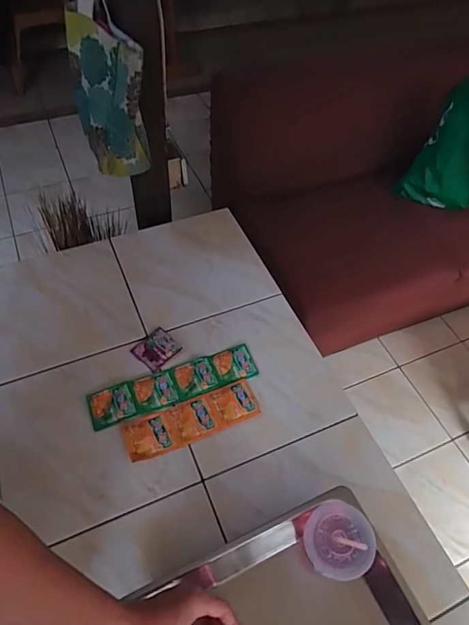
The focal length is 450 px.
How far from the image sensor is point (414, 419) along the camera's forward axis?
4.944ft

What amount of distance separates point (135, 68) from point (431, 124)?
1.336 m

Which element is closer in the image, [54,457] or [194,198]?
[54,457]

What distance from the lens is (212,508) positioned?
69.3 centimetres

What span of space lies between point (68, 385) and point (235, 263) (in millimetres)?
415

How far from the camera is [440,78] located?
1.640m

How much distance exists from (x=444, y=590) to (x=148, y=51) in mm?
983

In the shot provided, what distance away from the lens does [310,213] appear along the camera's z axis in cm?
180.3

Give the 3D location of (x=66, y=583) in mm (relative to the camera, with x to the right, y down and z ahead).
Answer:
(-160, 258, 425)

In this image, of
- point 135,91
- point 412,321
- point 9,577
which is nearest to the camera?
point 9,577

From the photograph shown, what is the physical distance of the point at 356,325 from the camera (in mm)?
1471

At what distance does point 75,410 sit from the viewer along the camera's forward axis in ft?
2.553

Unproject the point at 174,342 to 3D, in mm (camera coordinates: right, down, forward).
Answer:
(-116, 58, 858)

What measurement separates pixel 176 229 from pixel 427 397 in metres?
1.077

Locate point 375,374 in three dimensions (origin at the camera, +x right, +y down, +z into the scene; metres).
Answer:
(0.503, 0.219, 1.586)

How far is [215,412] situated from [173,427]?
0.076 m

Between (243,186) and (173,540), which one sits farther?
(243,186)

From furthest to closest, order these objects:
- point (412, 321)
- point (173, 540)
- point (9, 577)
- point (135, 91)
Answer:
1. point (412, 321)
2. point (135, 91)
3. point (173, 540)
4. point (9, 577)

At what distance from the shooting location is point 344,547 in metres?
0.576

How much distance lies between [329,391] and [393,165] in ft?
3.976

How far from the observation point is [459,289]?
4.928 ft

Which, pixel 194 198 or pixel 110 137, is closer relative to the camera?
pixel 110 137

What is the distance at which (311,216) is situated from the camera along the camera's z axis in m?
1.811
